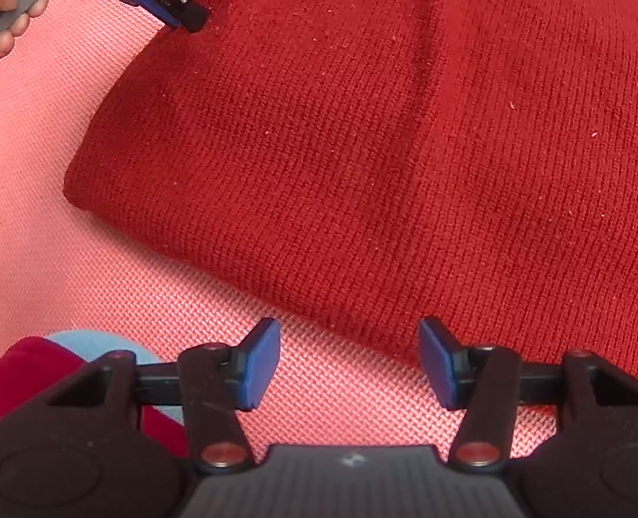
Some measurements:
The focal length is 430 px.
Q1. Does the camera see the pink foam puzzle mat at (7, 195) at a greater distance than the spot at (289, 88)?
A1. yes

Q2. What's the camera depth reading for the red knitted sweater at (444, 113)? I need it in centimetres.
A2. 21.2 centimetres

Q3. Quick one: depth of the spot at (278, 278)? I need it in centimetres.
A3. 23.5 centimetres

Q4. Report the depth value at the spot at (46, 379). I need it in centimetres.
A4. 20.5 centimetres

